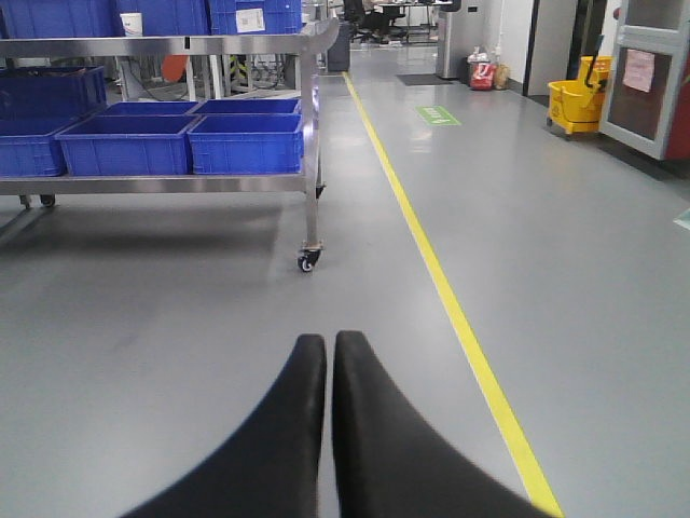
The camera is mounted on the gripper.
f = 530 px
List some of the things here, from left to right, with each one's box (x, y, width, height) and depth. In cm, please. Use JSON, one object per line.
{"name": "metal rolling cart", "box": [0, 18, 339, 254], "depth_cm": 172.4}
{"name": "blue plastic bin", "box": [0, 118, 73, 59], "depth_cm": 190.5}
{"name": "blue plastic bin", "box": [0, 67, 107, 52], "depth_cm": 213.2}
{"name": "blue plastic bin", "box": [56, 115, 140, 61], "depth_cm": 190.9}
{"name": "blue plastic bin", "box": [98, 101, 99, 16], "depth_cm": 234.9}
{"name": "white cup", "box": [120, 13, 23, 24], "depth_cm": 179.7}
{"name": "blue plastic bin", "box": [189, 114, 115, 61], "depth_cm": 192.8}
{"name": "blue plastic bin", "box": [192, 98, 109, 16], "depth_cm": 236.9}
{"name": "yellow mop bucket", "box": [547, 37, 65, 98], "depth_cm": 364.9}

